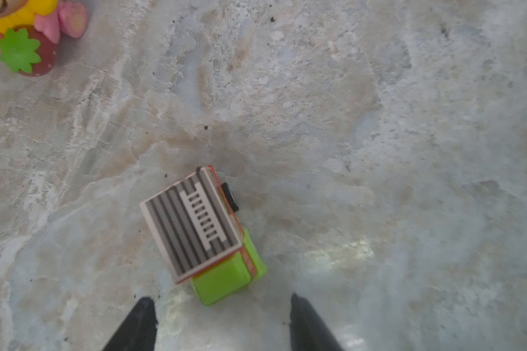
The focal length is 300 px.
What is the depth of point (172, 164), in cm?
14.1
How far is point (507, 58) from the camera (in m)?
0.132
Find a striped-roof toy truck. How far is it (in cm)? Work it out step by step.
Position in the image: (202, 238)
Edges: (175, 182), (231, 293)
Apparent span = sqrt((231 - 175)**2 + (293 - 182)**2) = 124 px
True span ~ 4.4 cm
Depth = focal length * true span / apparent span = 300 * 4.4 / 124 = 10.6 cm
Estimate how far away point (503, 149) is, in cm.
12.8
